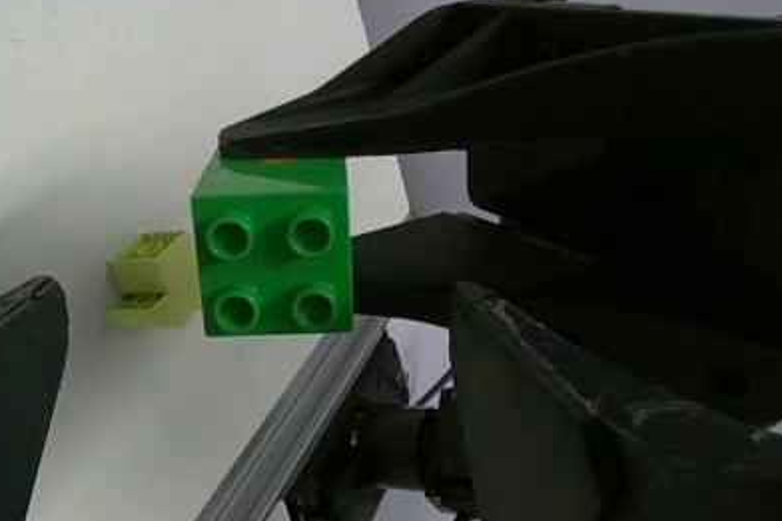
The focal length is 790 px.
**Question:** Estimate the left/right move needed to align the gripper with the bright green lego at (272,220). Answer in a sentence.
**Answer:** Seen from the wrist camera, the bright green lego at (272,220) is offset from the fingertips by 0.3 cm right.

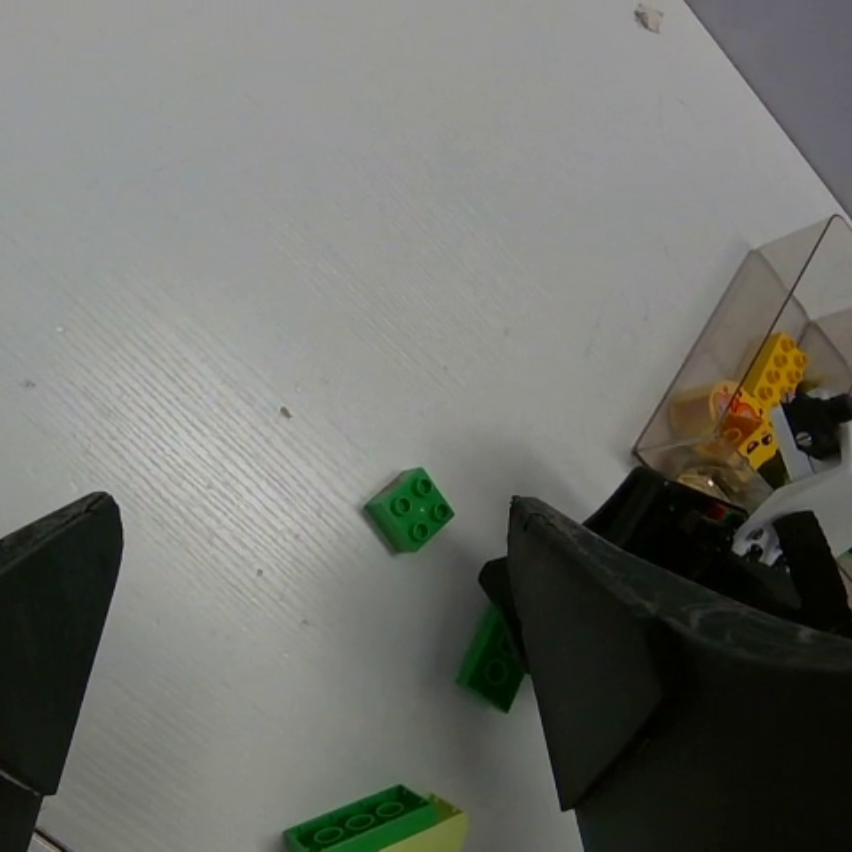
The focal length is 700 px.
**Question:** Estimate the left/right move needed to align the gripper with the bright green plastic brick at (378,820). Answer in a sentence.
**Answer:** Seen from the wrist camera, the bright green plastic brick at (378,820) is offset from the fingertips by 2.6 cm right.

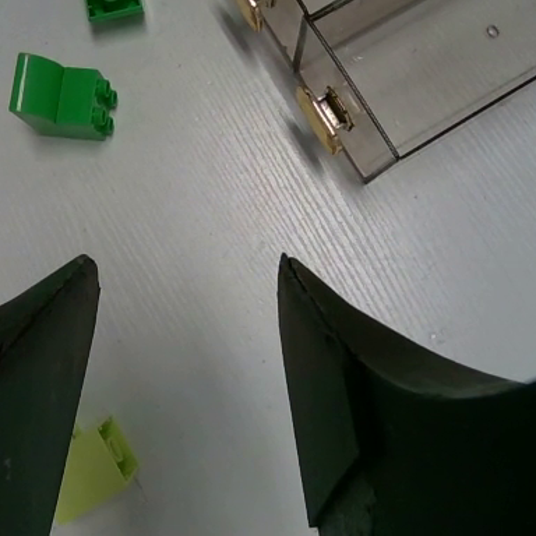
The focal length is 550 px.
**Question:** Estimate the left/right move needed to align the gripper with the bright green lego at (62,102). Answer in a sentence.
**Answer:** Seen from the wrist camera, the bright green lego at (62,102) is offset from the fingertips by 7.4 cm left.

